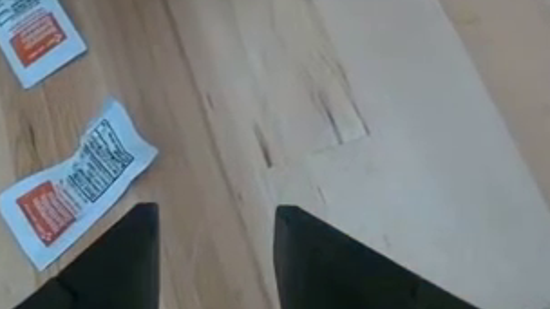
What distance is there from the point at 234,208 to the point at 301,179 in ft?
0.085

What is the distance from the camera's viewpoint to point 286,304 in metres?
0.099

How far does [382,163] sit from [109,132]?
99mm

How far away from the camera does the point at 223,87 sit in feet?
0.733

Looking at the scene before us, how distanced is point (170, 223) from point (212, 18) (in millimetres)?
83

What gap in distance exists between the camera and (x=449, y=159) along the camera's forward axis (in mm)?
217

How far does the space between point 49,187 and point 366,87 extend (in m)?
0.123

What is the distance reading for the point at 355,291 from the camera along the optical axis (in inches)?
2.95

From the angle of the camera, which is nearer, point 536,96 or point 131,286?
point 131,286

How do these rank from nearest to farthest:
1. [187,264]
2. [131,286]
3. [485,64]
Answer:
[131,286] → [187,264] → [485,64]

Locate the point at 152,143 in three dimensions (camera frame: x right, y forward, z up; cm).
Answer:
(-4.6, 21.7, 0.4)

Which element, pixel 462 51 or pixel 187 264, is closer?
pixel 187 264

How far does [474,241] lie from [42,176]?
153 millimetres

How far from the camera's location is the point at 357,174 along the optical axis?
21.5cm

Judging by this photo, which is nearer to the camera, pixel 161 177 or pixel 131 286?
pixel 131 286

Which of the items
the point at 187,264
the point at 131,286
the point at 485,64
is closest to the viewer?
the point at 131,286

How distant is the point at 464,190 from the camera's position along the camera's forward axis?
214 mm

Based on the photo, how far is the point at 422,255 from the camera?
0.681 ft

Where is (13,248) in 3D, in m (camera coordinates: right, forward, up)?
(-0.096, 0.205, -0.035)

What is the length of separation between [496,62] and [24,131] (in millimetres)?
178

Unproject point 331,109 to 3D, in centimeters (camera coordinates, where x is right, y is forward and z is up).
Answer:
(2.0, 22.2, 1.7)

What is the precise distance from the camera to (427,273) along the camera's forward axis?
206 mm

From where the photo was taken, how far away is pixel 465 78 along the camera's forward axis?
0.225 meters
